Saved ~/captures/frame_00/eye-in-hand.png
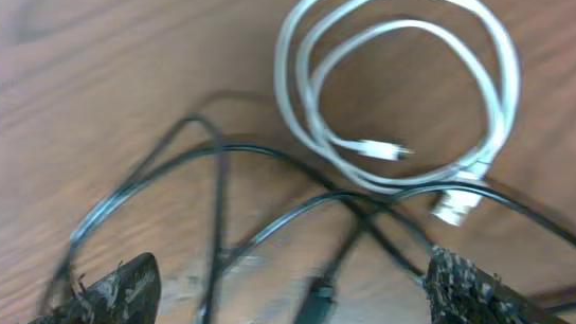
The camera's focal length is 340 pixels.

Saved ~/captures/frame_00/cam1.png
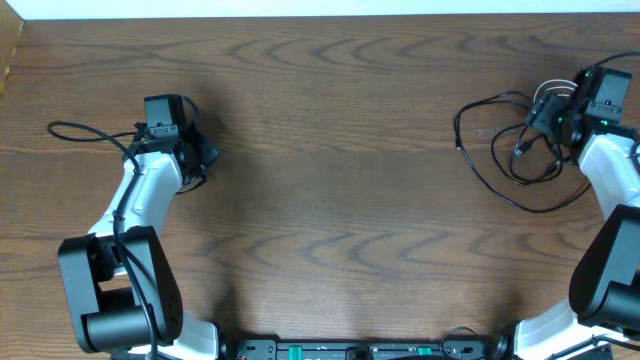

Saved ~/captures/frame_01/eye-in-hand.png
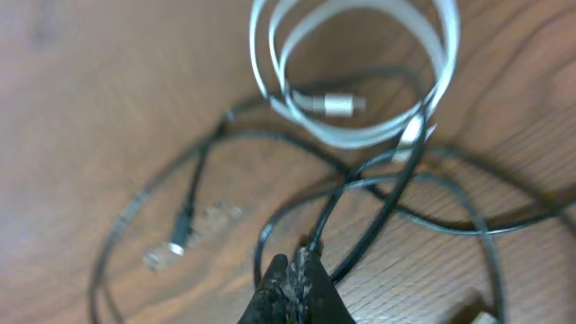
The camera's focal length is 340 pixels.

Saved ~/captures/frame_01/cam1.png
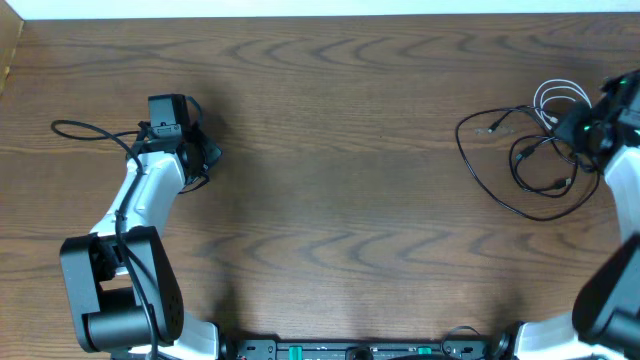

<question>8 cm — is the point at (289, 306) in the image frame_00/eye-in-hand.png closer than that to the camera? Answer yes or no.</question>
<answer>no</answer>
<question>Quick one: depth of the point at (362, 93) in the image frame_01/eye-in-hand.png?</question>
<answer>Relative to the camera, the point at (362, 93) in the image frame_01/eye-in-hand.png sits at a depth of 21.3 cm.</answer>
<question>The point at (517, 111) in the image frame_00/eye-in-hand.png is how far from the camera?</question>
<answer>The point at (517, 111) in the image frame_00/eye-in-hand.png is at a depth of 18.0 cm.</answer>
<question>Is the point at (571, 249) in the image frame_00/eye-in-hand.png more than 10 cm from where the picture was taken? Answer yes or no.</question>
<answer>yes</answer>
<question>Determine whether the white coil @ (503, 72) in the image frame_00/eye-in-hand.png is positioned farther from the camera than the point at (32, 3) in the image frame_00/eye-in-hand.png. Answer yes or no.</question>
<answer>no</answer>
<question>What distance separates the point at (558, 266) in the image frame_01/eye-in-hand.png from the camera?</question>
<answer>From where the picture was taken, the point at (558, 266) in the image frame_01/eye-in-hand.png is about 17.6 cm away.</answer>
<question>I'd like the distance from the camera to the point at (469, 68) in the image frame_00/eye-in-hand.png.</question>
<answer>Looking through the camera, the point at (469, 68) in the image frame_00/eye-in-hand.png is about 18.8 cm away.</answer>
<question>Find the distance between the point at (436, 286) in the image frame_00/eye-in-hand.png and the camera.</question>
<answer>The picture puts the point at (436, 286) in the image frame_00/eye-in-hand.png at a depth of 8.2 cm.</answer>
